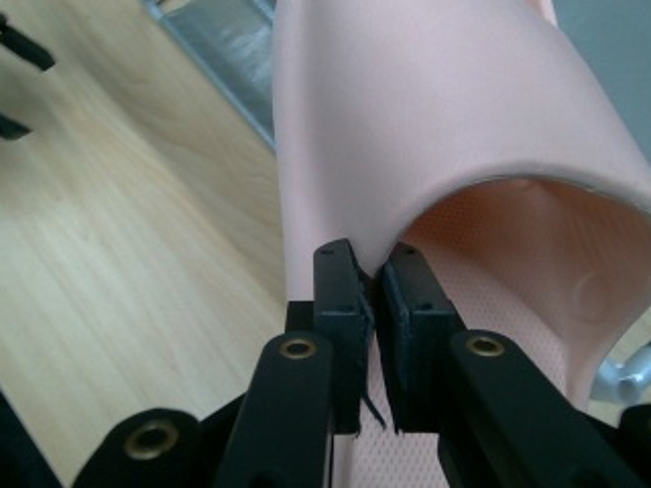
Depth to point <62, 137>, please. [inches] 16.4 inches.
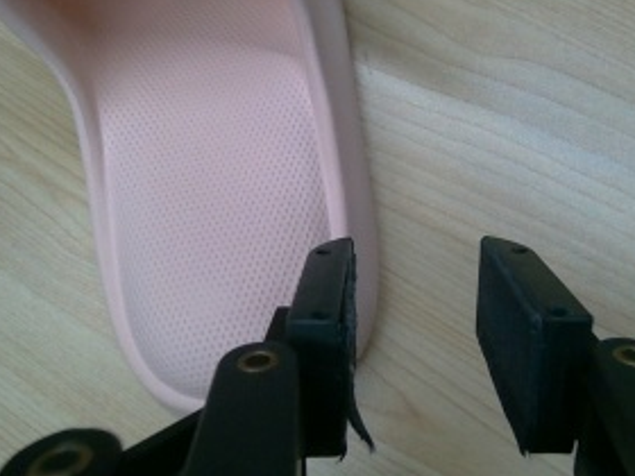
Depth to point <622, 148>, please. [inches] 6.2 inches.
